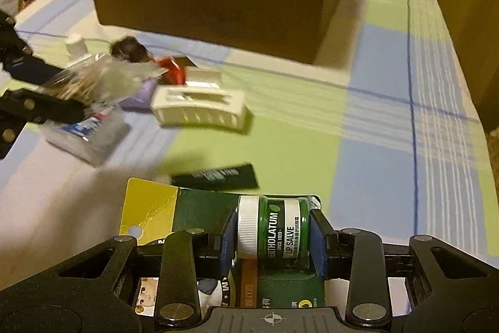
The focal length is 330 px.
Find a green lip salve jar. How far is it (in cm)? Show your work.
Location: (272, 228)
Edges: (272, 268), (274, 198)
Span in the image = √((274 - 272)² + (268 - 198)²) = 70 px
Actual span ≈ 3.1 cm
Depth = focal length · actual span / span in the image = 330 · 3.1 / 70 = 14.6 cm
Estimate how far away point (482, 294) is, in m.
0.055
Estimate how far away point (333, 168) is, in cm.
28.2
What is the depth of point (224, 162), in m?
0.280
